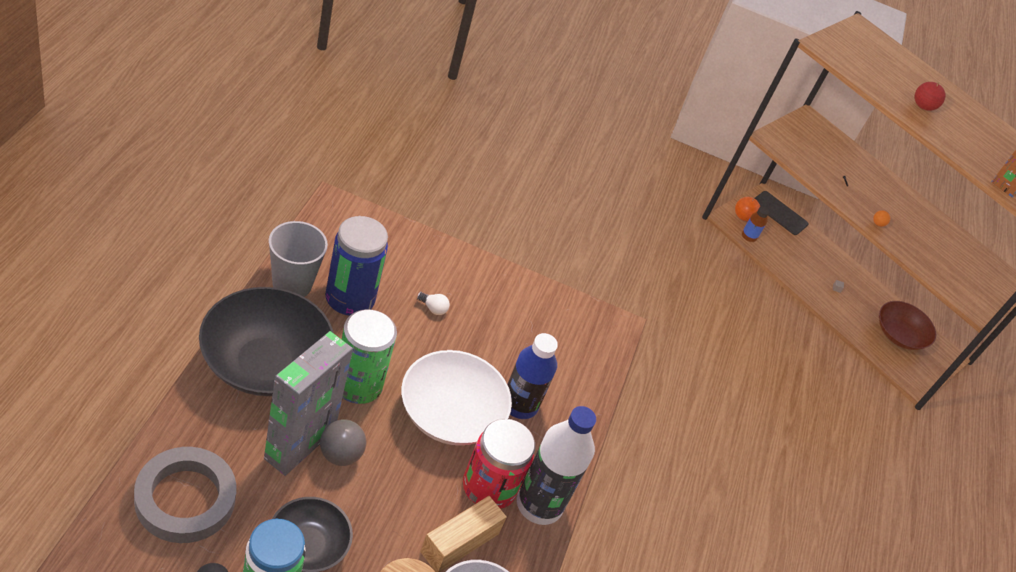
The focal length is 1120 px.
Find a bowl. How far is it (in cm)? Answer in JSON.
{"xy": [454, 396], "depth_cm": 150.0}
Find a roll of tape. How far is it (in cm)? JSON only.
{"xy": [185, 525], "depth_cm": 127.0}
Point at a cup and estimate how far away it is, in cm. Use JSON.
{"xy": [299, 250], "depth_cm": 155.5}
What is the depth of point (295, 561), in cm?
115.9
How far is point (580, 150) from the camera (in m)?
3.161
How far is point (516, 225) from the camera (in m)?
2.904
